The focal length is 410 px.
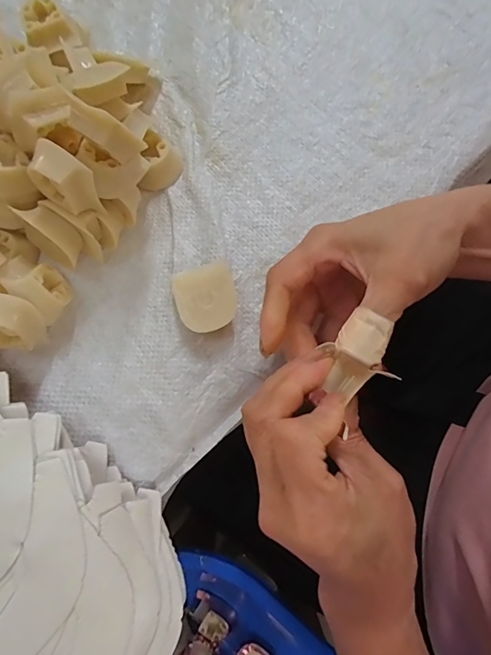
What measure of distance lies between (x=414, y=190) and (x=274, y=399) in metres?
0.206

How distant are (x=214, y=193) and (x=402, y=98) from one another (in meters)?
0.163

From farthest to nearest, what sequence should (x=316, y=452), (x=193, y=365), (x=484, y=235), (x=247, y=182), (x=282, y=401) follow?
(x=247, y=182), (x=193, y=365), (x=484, y=235), (x=282, y=401), (x=316, y=452)

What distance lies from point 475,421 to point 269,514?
0.210 meters

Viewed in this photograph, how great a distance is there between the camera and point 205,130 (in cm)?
30.9

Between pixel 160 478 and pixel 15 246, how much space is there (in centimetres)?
18.6

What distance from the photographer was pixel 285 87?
31.7 cm

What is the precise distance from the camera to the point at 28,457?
23.1 centimetres

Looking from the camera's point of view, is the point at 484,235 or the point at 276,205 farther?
the point at 276,205

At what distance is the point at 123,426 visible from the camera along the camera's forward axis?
0.870ft

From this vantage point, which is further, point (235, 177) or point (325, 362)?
point (235, 177)

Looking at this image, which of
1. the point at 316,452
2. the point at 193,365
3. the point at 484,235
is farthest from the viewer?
the point at 193,365

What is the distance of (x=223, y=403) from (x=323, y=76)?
264mm

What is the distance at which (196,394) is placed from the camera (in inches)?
10.58

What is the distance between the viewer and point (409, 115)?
1.015 ft

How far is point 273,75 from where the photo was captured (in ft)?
1.049

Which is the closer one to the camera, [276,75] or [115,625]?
[115,625]

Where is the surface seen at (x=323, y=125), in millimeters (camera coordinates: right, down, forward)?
(60, -155, 311)

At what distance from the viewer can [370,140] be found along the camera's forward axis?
30.7 centimetres

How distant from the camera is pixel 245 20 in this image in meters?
0.330

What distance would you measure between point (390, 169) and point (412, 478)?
0.813ft

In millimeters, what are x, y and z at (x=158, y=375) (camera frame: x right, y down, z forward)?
(-58, 32, 271)

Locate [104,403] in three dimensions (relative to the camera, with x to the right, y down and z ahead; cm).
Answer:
(-9.3, 5.0, 26.7)
